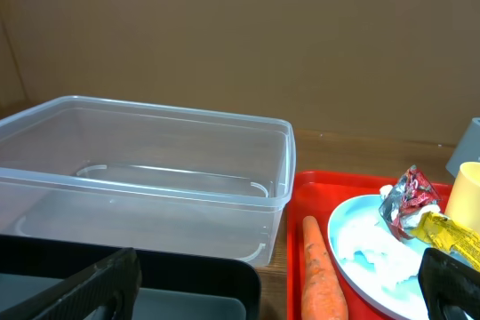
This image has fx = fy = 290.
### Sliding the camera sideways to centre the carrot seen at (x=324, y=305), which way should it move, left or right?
right

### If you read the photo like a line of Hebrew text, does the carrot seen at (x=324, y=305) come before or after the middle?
before

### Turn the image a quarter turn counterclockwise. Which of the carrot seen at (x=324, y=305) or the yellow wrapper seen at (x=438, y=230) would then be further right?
the carrot

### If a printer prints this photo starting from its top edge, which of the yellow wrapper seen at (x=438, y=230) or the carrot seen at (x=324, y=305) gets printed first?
the yellow wrapper

